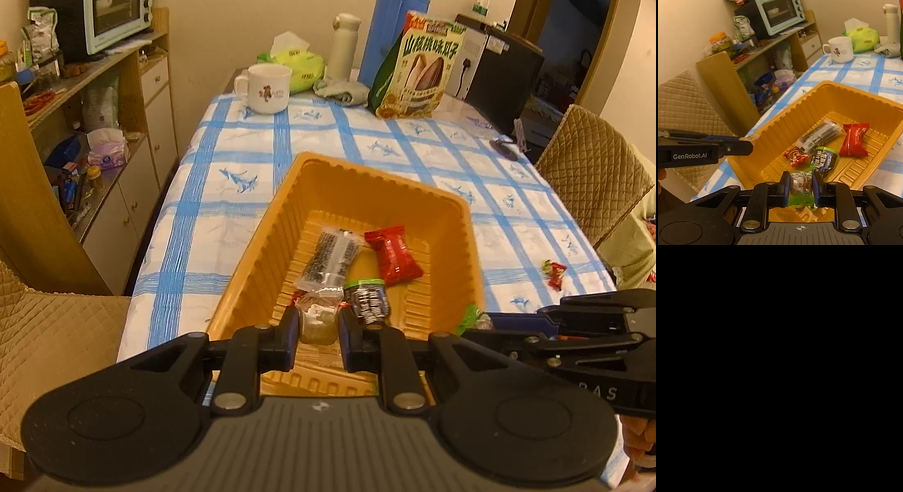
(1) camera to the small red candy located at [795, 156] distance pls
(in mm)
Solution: 296 mm from the camera.
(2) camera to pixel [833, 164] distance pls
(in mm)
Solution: 268 mm from the camera.
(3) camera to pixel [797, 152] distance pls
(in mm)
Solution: 311 mm from the camera.
